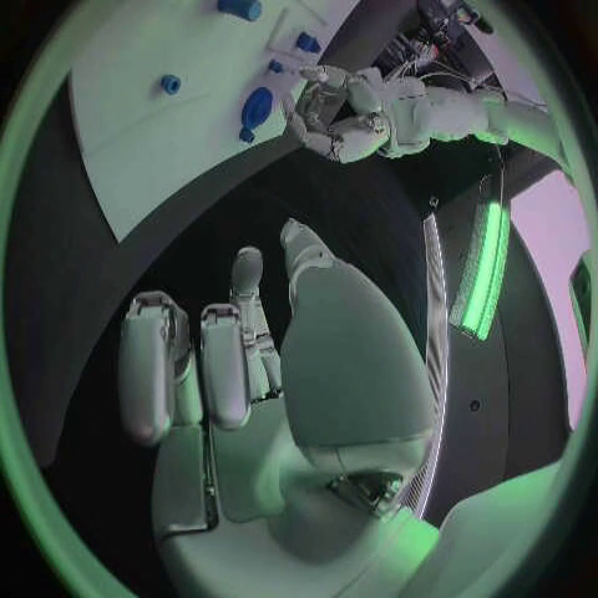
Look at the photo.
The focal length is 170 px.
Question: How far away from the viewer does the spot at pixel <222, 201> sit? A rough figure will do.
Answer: 322 mm

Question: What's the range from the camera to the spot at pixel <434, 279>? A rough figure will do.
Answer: 1764 mm

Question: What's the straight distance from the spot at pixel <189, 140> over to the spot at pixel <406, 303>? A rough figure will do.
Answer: 1747 mm

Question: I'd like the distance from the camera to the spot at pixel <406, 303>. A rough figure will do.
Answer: 1394 mm

